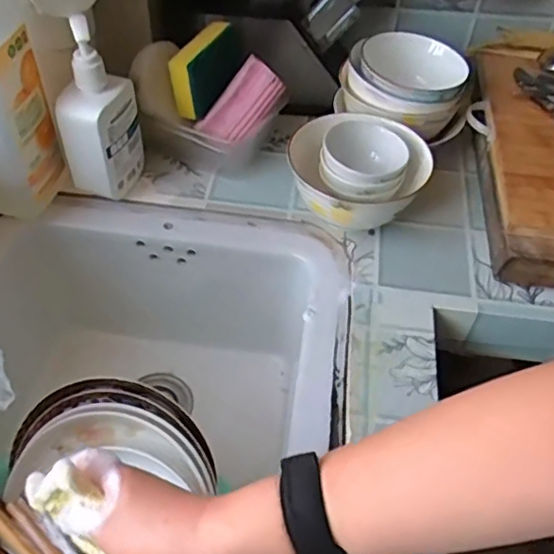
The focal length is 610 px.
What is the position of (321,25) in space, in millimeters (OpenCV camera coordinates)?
(56, -319, 789)

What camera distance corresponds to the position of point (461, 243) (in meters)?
0.70

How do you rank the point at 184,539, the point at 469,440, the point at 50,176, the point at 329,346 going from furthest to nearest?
the point at 50,176 → the point at 329,346 → the point at 184,539 → the point at 469,440

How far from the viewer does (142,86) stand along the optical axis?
693mm

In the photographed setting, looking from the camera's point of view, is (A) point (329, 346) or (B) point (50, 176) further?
(B) point (50, 176)

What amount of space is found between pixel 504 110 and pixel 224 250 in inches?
14.52

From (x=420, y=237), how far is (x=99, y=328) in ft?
1.40

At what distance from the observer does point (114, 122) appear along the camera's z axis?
644 millimetres

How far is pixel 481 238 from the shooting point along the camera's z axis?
2.272 feet

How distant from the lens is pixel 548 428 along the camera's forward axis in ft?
0.95

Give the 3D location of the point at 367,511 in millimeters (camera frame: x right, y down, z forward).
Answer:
(47, 123, 320)

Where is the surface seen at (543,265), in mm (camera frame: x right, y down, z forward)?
(263, -11, 620)

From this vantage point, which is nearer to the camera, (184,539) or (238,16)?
(184,539)

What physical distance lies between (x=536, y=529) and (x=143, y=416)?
347mm

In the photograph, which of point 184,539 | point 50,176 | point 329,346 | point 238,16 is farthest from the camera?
point 238,16

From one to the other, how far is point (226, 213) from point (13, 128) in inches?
9.73

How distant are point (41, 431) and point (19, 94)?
1.085ft

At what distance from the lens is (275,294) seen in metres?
0.73

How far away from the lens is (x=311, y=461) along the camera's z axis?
33.8cm

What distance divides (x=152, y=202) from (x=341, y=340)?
11.15 inches

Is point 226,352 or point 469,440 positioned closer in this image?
point 469,440

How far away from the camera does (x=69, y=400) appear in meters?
0.56

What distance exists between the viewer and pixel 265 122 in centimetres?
72.3
